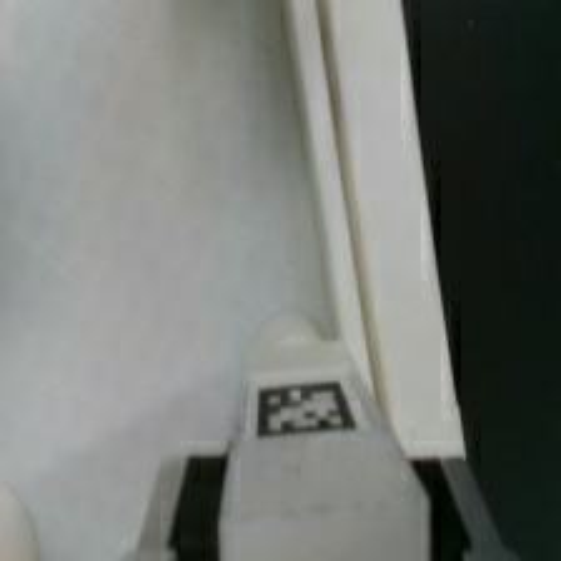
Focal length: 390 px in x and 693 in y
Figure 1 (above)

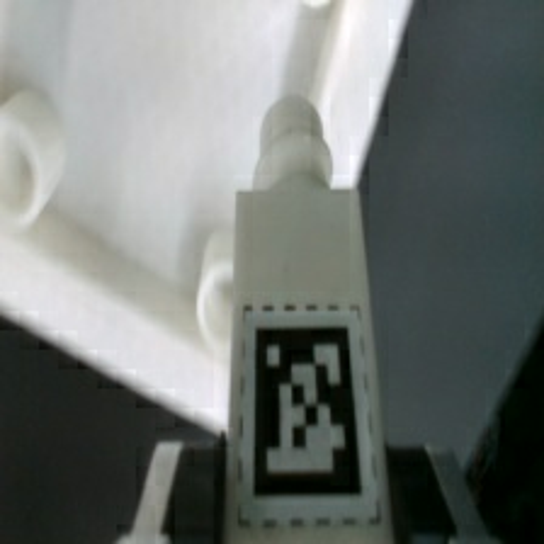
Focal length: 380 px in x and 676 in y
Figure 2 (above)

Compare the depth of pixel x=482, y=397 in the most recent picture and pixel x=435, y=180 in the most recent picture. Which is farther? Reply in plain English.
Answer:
Between pixel x=435, y=180 in the most recent picture and pixel x=482, y=397 in the most recent picture, the one that lies farther from the camera is pixel x=482, y=397 in the most recent picture.
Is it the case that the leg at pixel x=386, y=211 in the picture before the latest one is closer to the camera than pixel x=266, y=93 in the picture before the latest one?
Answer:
Yep.
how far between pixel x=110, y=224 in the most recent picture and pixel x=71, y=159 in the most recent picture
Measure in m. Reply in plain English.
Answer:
The estimated distance from pixel x=71, y=159 in the most recent picture to pixel x=110, y=224 in the most recent picture is 0.029 m.
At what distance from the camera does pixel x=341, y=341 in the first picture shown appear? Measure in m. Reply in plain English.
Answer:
The distance from the camera to pixel x=341, y=341 in the first picture shown comes out to 0.124 m.
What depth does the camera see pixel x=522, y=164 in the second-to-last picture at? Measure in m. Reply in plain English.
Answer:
The distance from the camera to pixel x=522, y=164 in the second-to-last picture is 0.147 m.
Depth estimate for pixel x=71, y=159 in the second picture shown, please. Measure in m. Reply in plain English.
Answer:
The distance from the camera to pixel x=71, y=159 in the second picture shown comes out to 0.221 m.
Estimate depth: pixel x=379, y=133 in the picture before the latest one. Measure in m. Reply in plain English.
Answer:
Pixel x=379, y=133 in the picture before the latest one is at a depth of 0.113 m.
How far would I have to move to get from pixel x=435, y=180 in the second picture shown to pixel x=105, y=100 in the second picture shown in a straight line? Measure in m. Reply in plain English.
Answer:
Measured point to point, pixel x=435, y=180 in the second picture shown and pixel x=105, y=100 in the second picture shown are 0.193 m apart.
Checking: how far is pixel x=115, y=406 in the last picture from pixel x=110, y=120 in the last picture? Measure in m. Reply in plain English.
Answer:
Between pixel x=115, y=406 in the last picture and pixel x=110, y=120 in the last picture, the distance is 0.115 m.
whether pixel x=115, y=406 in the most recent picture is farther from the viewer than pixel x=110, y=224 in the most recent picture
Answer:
Yep.
